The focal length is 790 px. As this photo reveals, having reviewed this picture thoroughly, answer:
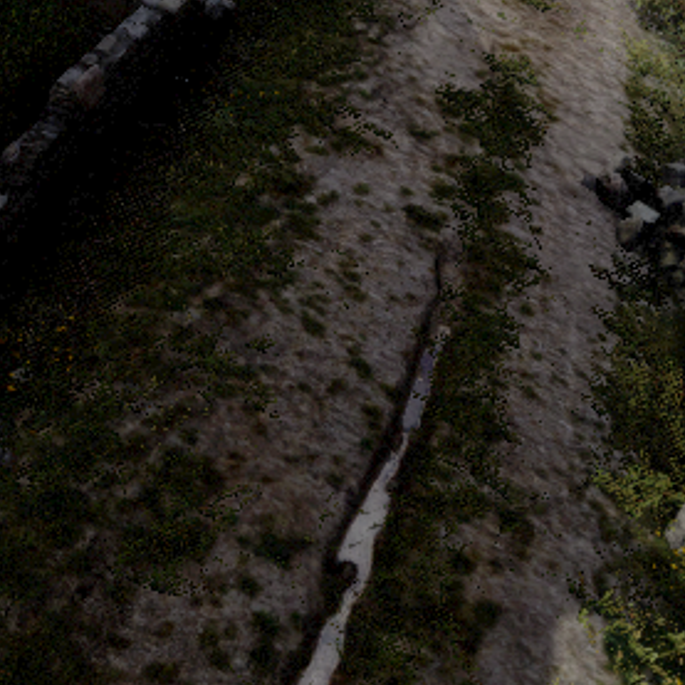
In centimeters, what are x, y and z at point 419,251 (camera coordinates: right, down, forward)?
(68, -80, 666)

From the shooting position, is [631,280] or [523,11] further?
[523,11]

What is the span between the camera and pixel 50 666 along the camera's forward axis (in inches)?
171

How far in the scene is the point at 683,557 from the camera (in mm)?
5484

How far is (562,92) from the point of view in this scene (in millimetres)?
8621

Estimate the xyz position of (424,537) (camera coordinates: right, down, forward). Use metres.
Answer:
(0.55, 1.19, 5.11)

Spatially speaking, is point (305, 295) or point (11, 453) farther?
point (305, 295)

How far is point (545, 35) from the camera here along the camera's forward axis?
9.41m

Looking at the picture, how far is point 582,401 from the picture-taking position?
6.03 m

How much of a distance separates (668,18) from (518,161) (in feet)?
17.7

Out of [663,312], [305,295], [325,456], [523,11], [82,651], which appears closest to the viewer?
[82,651]

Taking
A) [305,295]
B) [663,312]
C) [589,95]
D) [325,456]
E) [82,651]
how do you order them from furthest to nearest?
[589,95] > [663,312] > [305,295] > [325,456] > [82,651]

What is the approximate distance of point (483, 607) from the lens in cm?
496

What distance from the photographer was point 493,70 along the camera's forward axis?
8568mm

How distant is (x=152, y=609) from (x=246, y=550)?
1.86 ft

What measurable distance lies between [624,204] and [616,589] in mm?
3922

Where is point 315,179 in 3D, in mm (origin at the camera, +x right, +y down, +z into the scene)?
(-199, -1435, 6812)

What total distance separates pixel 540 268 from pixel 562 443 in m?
1.76

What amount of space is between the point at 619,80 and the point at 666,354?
4172 millimetres

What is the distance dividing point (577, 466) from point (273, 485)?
7.11 ft

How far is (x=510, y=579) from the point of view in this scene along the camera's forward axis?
510cm

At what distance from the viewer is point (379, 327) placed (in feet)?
20.0

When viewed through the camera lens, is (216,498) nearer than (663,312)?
Yes
